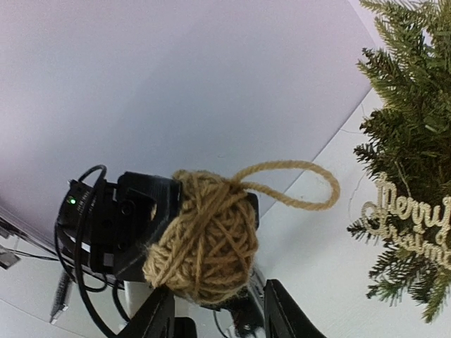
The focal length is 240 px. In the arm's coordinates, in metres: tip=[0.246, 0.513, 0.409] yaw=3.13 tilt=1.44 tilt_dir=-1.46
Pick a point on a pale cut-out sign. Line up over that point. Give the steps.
Pale cut-out sign: at (416, 246)
Going straight down, the gripper lands at: (393, 335)
Offset right in the image ~ 0.082 m
Offset up in the image ~ 0.021 m
Image right, in the arm's axes = (cos(yaw), sin(yaw)) = (cos(3.13), sin(3.13)) = (-1.000, 0.012)
Image up, in the arm's axes = (-sin(yaw), cos(yaw)) = (-0.012, -1.000)
Move = offset right * image right + offset up * image up = 0.082 * (-1.000, 0.012) + 0.021 * (-0.012, -1.000) = (-0.082, -0.020) m
New position = tip + move = (0.246, 0.513) + (-0.082, -0.020) = (0.164, 0.493) m
Distance to move = sqrt((-0.082)**2 + (-0.020)**2) = 0.084 m
Lined up before the move (within 0.02 m)? 0.084 >= 0.02, so no
